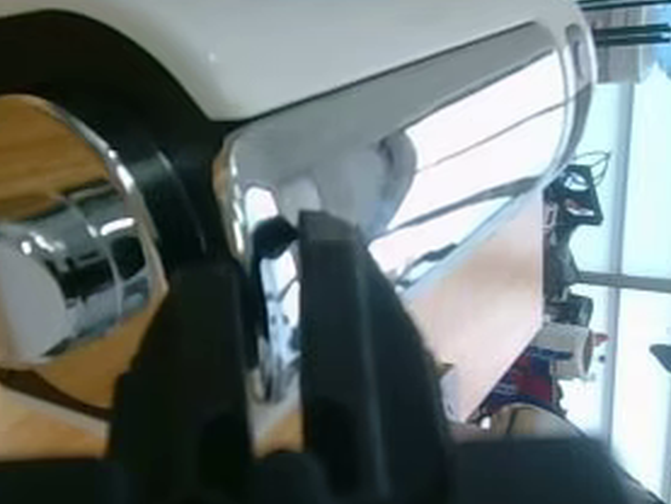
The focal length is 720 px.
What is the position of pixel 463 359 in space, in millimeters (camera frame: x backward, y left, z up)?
(-825, -143, -122)

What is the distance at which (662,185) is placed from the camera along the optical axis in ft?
8.69

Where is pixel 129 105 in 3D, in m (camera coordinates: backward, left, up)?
(-0.125, 0.036, 0.026)

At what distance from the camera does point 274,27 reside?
0.435 ft

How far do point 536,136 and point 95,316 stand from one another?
0.463ft

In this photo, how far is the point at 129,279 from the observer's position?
12.7cm

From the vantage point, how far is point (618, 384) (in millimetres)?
2994

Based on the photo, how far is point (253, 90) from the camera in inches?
4.75

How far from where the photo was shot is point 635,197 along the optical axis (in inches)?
106.14

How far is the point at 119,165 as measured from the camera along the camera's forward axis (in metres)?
0.12

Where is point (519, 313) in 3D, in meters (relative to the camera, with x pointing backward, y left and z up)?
(-0.986, -0.243, -0.083)

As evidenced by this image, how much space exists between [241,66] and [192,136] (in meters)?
0.01

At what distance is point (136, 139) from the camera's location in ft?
0.40

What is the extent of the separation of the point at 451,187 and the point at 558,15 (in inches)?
3.84

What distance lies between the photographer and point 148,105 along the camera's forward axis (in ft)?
0.40

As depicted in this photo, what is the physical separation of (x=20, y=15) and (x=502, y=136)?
0.12 meters
